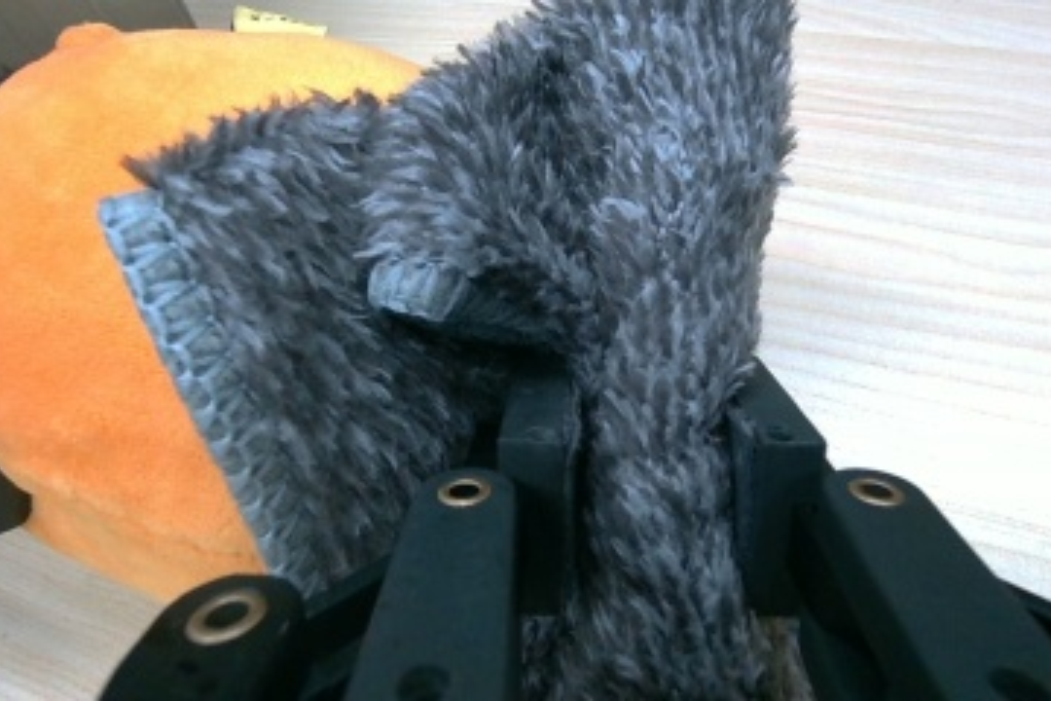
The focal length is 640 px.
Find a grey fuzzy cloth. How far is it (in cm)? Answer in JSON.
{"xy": [532, 205], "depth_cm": 9.0}
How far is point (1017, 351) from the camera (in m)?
0.184
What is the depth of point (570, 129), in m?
0.094
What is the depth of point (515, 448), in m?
0.075
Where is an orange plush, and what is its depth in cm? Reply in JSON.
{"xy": [74, 413], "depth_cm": 11.3}
